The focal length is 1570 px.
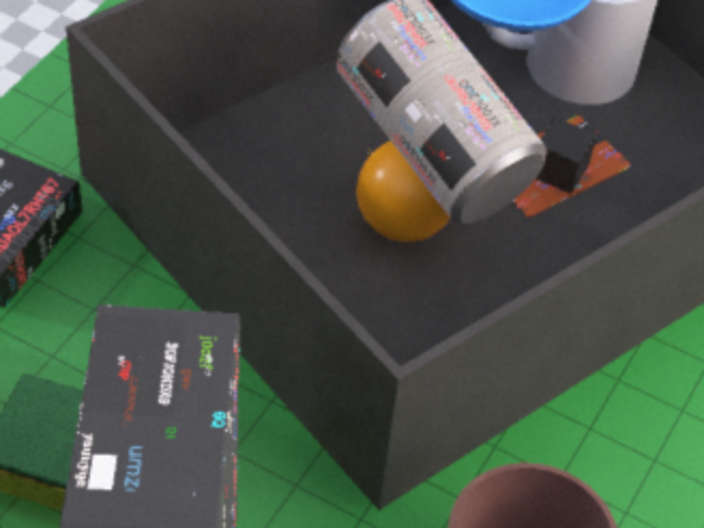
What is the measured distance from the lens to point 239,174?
989 millimetres

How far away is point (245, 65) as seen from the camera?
1.009m

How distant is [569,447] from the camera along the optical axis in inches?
34.45

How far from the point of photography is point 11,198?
3.048ft

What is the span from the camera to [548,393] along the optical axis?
2.905 feet

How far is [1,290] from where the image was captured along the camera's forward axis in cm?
89.9
